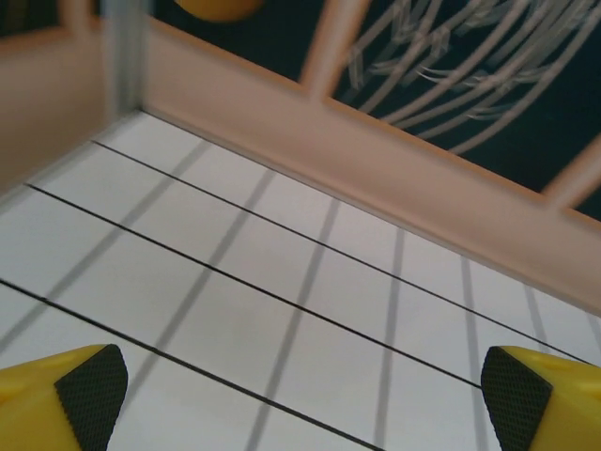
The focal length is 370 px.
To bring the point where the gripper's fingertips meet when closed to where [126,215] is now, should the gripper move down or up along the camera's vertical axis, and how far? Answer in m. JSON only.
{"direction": "up", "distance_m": 0.047}

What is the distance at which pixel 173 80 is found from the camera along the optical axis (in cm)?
52.4

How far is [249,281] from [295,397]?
0.122 metres

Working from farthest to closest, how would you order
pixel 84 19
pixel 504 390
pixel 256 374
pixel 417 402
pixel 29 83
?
pixel 84 19
pixel 29 83
pixel 417 402
pixel 256 374
pixel 504 390

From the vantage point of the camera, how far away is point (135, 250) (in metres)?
0.366

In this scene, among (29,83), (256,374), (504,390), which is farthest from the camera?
(29,83)

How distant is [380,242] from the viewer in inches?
19.38

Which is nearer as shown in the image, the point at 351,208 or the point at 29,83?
the point at 29,83

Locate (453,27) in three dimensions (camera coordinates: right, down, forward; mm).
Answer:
(169, -218, 402)

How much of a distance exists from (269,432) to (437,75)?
1.356 ft

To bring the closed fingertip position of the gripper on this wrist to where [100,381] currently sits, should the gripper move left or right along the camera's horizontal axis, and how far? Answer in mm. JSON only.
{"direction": "left", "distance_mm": 46}

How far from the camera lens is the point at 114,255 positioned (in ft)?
1.160

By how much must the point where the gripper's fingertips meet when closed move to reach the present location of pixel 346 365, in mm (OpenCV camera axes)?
(43, 96, 256)

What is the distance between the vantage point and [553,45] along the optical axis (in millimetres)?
387

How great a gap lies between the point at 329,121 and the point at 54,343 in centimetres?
39.3

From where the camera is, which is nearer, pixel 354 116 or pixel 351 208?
pixel 354 116

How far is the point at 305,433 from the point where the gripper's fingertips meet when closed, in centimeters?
24.2

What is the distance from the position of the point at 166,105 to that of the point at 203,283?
31.8cm

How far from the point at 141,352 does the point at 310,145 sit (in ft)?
1.146

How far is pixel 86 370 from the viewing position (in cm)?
7.9

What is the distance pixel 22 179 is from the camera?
1.249ft

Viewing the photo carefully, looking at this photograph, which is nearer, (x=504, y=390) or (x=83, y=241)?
(x=504, y=390)

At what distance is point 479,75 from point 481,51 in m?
0.026

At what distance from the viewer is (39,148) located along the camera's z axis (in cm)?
41.8

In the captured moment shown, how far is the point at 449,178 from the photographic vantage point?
50.5 centimetres

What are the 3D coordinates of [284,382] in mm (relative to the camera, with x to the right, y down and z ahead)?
(-13, 134, 320)

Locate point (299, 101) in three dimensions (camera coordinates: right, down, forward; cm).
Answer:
(0.0, -16.8, 49.7)
